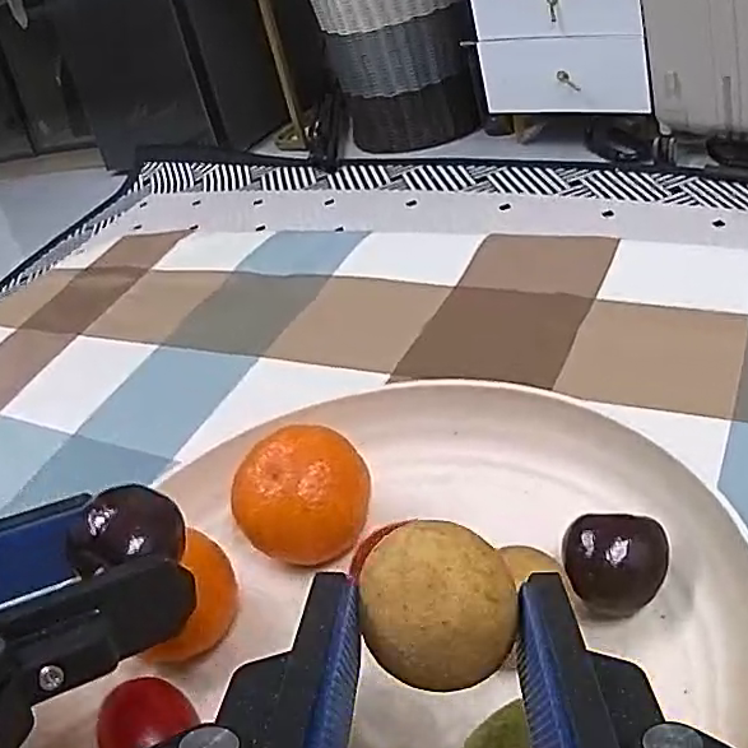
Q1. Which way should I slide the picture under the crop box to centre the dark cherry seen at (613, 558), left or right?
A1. left

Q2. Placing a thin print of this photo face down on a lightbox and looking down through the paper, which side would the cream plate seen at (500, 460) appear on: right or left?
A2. left

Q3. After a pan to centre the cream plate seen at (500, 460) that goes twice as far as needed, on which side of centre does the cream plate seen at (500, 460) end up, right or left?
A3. left

